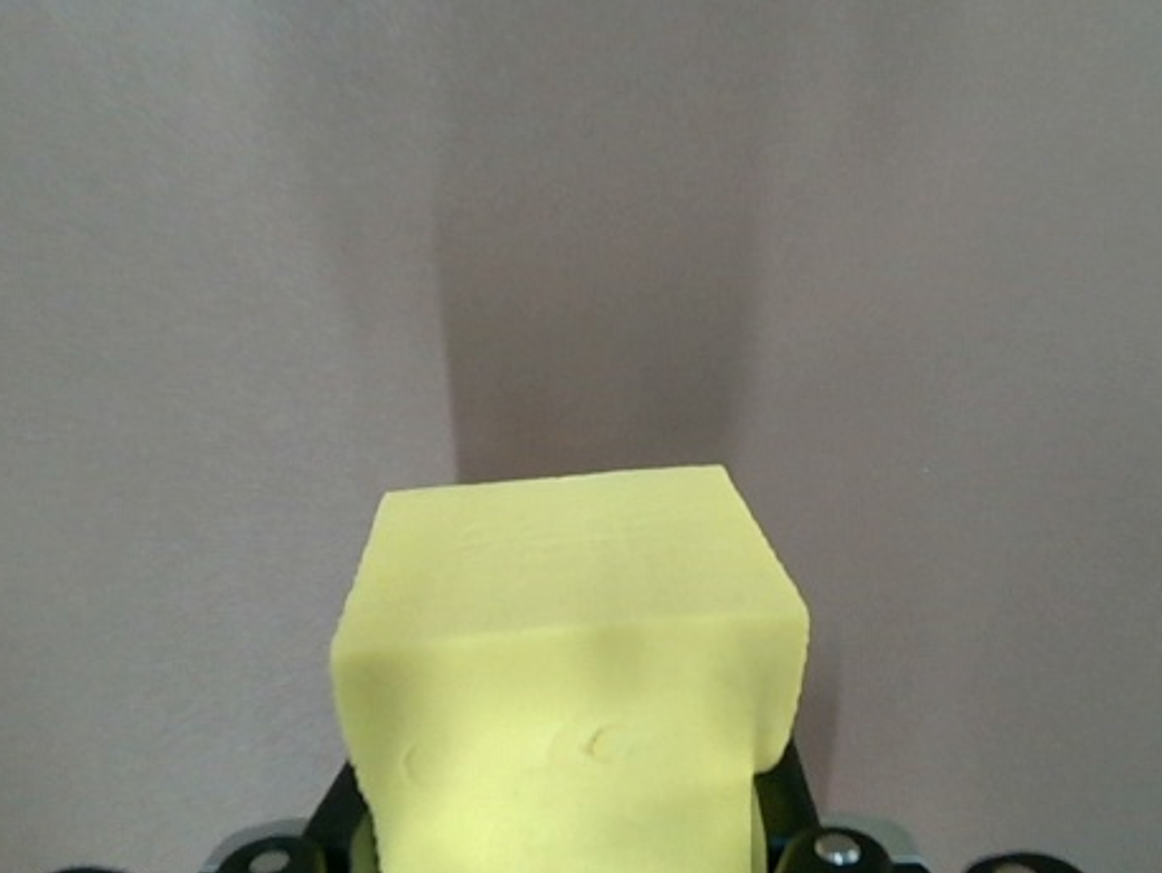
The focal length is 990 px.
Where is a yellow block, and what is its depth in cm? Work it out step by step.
Pixel: (572, 653)
Opposite edges: (353, 760), (790, 724)
Apparent size = √((790 - 353)² + (760 - 724)²) = 438 px
Actual size ≈ 5.7 cm
Distance = focal length · actual size / apparent size = 990 · 5.7 / 438 = 12.9 cm
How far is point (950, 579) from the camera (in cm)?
26.3
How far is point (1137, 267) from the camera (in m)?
0.249
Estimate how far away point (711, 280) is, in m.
0.230
